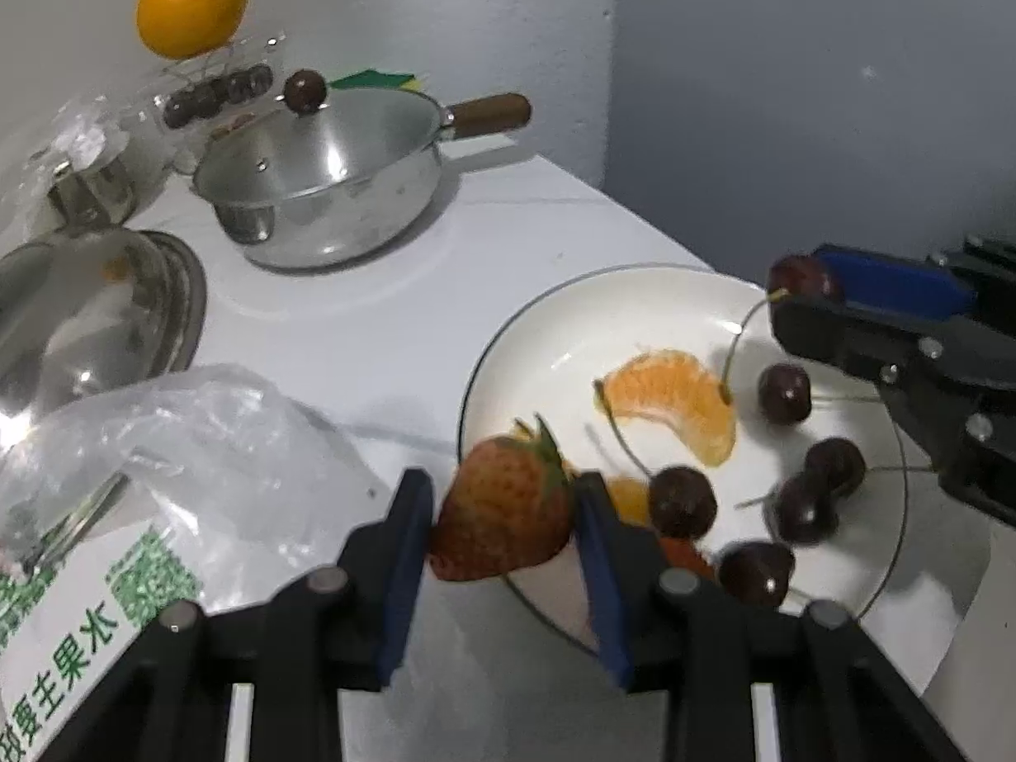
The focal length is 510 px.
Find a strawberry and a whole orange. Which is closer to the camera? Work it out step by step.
Strawberry: at (508, 506), depth ≈ 10.1 cm
Whole orange: at (192, 7), depth ≈ 25.0 cm
Comparison: 10.1 < 25.0
Closer to the camera: strawberry
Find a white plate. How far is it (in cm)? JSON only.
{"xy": [573, 335], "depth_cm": 22.6}
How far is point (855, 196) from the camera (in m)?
0.308
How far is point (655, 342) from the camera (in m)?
0.234
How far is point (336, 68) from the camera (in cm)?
48.8
